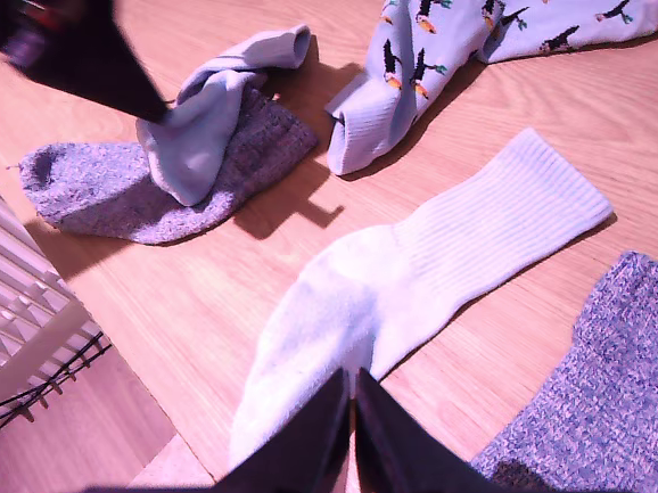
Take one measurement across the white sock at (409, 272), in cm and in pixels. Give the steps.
True span ≈ 20.1 cm
Edge pixels: (245, 390), (566, 161)
Span in pixels = √((566 − 245)² + (390 − 161)²) = 394 px
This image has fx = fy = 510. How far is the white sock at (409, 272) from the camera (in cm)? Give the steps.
Distance from the camera = focal length × true span / span in pixels = 510 × 20.1 / 394 = 26.0 cm
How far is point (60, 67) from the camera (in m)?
0.23
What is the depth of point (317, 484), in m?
0.08
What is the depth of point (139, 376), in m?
0.30
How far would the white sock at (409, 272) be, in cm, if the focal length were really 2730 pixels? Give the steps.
Distance from the camera = focal length × true span / span in pixels = 2730 × 20.1 / 394 = 139.3 cm
